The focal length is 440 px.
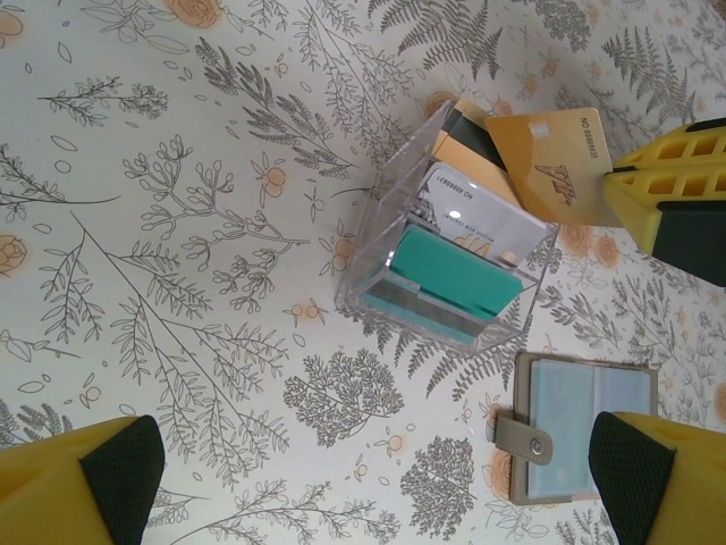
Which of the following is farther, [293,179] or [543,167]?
[293,179]

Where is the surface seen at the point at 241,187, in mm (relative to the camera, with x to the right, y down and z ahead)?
(-69, -47, 242)

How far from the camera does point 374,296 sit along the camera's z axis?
247 millimetres

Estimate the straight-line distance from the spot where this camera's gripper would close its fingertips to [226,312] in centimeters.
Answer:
15.8

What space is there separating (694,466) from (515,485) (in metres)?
0.267

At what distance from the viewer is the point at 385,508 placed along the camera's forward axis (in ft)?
0.852

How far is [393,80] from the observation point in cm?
29.8

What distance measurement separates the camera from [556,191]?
0.787 ft

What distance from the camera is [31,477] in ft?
0.228

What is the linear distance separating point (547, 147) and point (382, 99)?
11.8 centimetres

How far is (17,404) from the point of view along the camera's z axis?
0.188 metres

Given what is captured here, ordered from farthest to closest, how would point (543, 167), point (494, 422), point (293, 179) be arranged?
1. point (494, 422)
2. point (293, 179)
3. point (543, 167)

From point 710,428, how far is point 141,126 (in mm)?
541

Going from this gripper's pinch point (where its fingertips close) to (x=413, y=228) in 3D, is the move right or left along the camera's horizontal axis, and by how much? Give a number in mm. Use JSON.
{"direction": "right", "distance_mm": 23}

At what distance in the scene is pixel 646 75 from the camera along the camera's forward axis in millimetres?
443

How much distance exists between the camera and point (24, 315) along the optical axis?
192 mm

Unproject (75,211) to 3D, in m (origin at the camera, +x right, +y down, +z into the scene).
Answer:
(-0.137, -0.029, 0.205)

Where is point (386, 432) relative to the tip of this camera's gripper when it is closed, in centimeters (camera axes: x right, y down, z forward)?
(1.0, 6.1, 17.2)

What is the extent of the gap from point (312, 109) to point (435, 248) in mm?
114

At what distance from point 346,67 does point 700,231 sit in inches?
8.46

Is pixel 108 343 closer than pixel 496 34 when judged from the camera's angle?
Yes

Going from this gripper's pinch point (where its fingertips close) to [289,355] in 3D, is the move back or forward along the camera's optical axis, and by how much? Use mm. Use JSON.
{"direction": "forward", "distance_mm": 151}

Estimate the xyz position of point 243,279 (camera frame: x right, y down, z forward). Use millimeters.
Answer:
(-66, 4, 237)

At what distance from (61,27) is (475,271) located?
0.803ft

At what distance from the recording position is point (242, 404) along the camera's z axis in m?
0.230

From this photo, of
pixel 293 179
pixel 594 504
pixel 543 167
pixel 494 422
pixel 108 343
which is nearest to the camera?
pixel 108 343

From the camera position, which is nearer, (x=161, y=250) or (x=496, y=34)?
(x=161, y=250)
